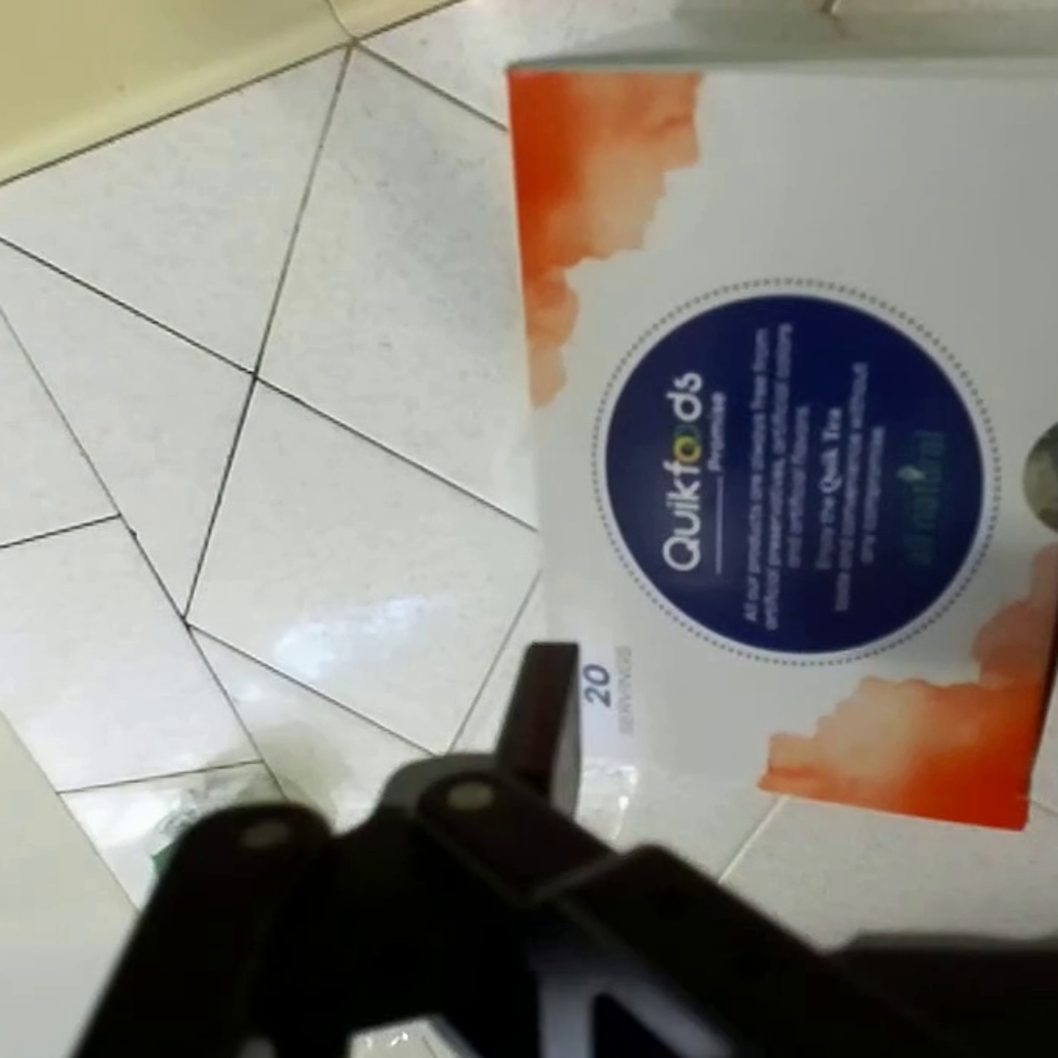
Operator: In image coordinates, must the blue circle seen at x=784, y=402 move up or down to reach the rectangular white-and-orange cardboard box seen at x=833, y=192?
Robot: up
Operator: Estimate the width of the blue circle seen at x=784, y=402: is it below 4 inches? Yes or no?
Robot: yes
